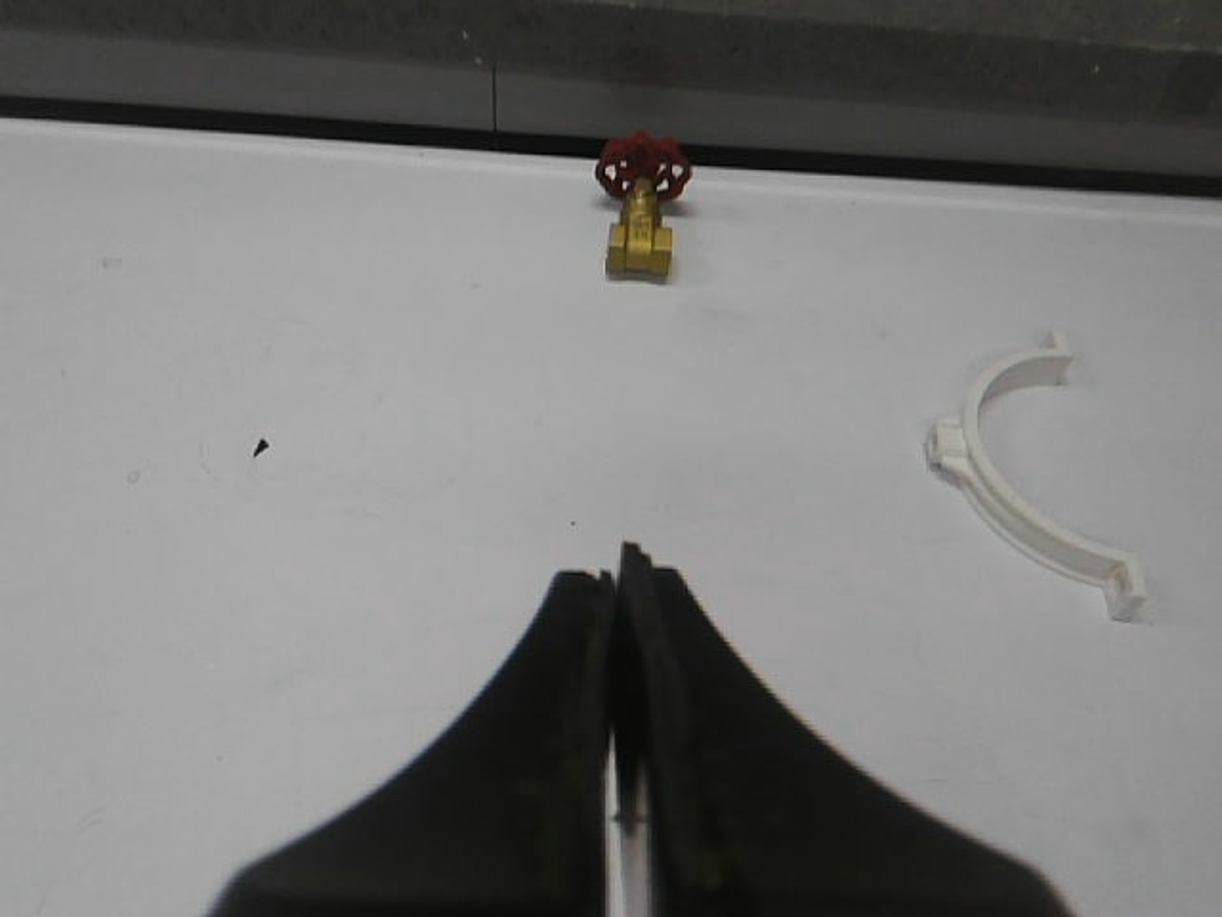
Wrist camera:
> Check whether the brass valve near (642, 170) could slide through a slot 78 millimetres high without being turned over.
yes
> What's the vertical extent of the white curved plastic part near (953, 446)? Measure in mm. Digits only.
18
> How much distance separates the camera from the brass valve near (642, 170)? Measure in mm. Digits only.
517
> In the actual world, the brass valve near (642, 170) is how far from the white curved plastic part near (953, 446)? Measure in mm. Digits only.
222
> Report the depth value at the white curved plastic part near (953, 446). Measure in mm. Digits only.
426
